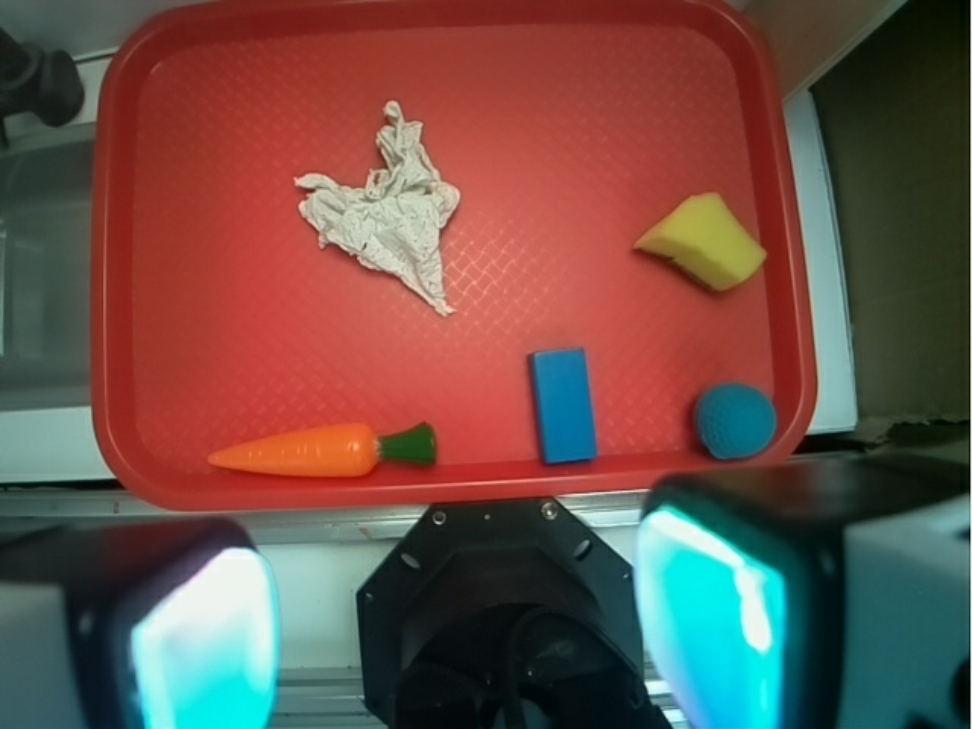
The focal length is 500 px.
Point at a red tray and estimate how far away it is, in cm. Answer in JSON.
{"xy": [454, 483], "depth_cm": 26.6}
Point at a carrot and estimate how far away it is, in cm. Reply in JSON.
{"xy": [322, 448], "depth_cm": 26.7}
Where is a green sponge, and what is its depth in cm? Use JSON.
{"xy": [700, 245], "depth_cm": 26.5}
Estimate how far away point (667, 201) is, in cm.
30.0
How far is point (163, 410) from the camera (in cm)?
27.8
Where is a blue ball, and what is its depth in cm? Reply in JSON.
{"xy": [737, 419], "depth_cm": 26.4}
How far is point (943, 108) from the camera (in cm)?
22.0
